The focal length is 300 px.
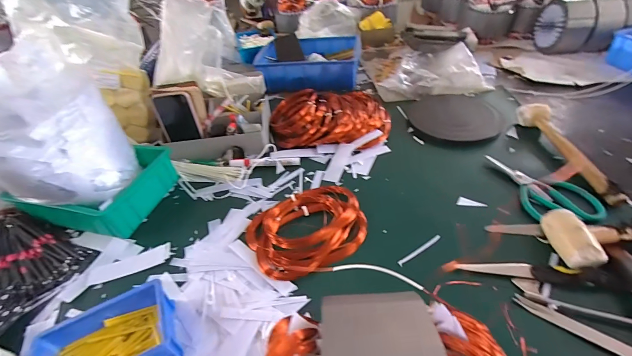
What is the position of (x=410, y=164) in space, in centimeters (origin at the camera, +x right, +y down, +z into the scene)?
(18.6, -2.6, 59.4)

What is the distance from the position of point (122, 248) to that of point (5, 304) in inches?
6.04

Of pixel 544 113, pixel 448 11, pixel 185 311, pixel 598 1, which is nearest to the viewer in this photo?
pixel 185 311

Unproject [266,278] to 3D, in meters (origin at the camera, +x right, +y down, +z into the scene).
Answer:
(-0.071, 0.144, 0.434)

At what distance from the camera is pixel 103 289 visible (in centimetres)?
46.0

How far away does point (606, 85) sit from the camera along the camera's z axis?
77.6 centimetres

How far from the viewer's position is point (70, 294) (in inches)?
17.93

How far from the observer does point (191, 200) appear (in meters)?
0.58

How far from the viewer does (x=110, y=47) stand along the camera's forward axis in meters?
0.62

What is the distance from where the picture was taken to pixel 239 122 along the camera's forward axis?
62.8cm

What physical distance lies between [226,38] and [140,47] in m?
0.47

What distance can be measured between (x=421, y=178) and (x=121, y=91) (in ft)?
2.17

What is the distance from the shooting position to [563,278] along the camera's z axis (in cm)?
38.1

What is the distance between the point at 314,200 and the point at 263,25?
43.66 inches

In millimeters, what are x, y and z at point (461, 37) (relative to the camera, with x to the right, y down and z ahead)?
(460, -444, 956)

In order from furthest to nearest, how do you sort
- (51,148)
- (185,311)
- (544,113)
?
(544,113)
(51,148)
(185,311)

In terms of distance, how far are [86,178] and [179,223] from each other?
0.509ft

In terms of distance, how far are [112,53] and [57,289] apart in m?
0.46

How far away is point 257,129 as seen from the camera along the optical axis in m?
0.63

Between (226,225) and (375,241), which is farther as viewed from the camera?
(226,225)

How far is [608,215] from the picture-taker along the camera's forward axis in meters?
0.46

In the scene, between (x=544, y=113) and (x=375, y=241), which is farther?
(x=544, y=113)
